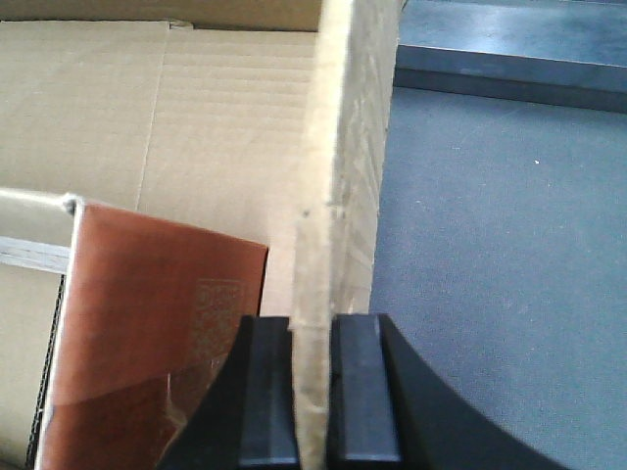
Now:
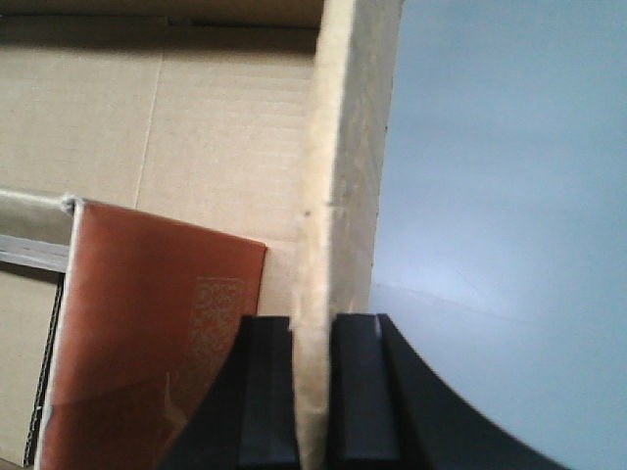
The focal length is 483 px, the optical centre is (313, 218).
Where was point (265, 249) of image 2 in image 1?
[267, 250]
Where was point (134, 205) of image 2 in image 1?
[135, 206]
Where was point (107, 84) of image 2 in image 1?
[106, 86]
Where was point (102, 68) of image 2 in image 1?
[102, 69]
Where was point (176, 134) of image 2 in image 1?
[176, 135]
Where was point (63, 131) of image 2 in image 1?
[63, 133]
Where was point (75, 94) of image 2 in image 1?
[75, 96]
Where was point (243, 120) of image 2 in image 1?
[242, 121]
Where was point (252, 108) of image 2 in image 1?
[251, 109]
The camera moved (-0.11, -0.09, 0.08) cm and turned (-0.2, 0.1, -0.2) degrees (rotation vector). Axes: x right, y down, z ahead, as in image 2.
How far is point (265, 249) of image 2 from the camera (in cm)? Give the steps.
Same point in image 1: (267, 250)
Lens distortion: small
Without the rotation = (267, 250) rotated by (0.2, -0.1, 0.2) degrees = (266, 248)
Disparity in x = 266 - 265 = 1 px, too small to triangulate
Depth by eye: about 27.7 cm
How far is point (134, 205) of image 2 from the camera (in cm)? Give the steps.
Same point in image 1: (135, 206)
Lens distortion: small
Without the rotation = (135, 206) rotated by (0.2, -0.1, 0.2) degrees = (134, 204)
Disparity in y = 204 - 205 = -1 px, too small to triangulate
Depth by eye: about 29.8 cm
